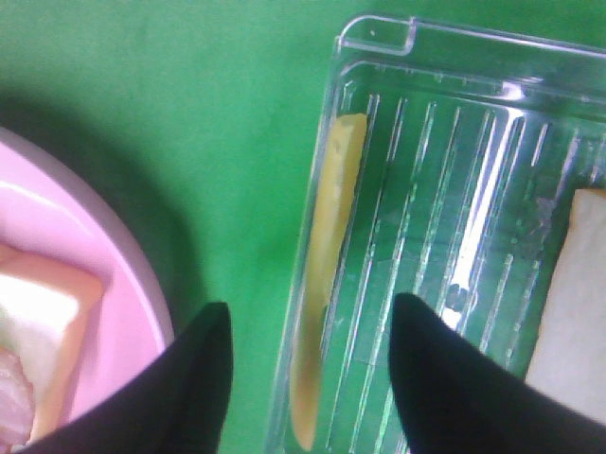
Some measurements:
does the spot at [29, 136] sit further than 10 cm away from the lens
yep
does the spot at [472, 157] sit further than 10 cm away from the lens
yep
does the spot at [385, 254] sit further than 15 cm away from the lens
yep
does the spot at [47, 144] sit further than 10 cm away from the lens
yep
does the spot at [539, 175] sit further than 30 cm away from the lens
nope
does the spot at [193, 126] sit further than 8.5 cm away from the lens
yep
